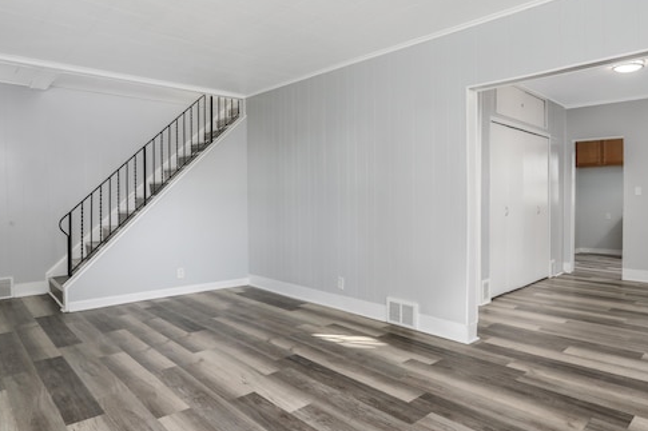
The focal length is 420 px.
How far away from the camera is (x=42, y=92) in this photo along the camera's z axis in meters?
6.16

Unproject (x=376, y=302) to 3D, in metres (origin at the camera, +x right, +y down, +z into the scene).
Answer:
(0.59, 0.94, 4.54)

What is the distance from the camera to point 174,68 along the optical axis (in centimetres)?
511

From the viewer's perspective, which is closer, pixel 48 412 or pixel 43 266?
pixel 48 412

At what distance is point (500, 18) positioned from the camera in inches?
130

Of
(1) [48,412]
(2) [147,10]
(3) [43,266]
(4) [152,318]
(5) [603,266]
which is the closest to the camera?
(1) [48,412]

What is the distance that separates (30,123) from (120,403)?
4855 millimetres

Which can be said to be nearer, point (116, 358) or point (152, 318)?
point (116, 358)

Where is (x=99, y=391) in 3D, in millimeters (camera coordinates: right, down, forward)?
(-1541, 1221, 3109)

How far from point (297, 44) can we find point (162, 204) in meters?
2.99

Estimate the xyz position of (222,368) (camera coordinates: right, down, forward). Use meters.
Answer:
(-0.78, 1.20, 3.40)

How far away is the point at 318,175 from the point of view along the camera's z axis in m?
5.23

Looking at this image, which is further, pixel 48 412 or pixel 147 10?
pixel 147 10

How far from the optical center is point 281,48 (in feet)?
14.2

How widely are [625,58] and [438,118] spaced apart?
154cm

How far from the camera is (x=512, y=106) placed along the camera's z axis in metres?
5.45

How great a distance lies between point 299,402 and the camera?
2.80 m

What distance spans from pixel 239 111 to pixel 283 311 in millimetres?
3357

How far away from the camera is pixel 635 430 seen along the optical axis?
2235 millimetres

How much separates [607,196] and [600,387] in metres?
8.38

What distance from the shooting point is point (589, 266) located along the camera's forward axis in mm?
7623

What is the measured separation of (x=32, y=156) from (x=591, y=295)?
786cm

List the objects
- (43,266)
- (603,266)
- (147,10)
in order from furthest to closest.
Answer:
(603,266), (43,266), (147,10)
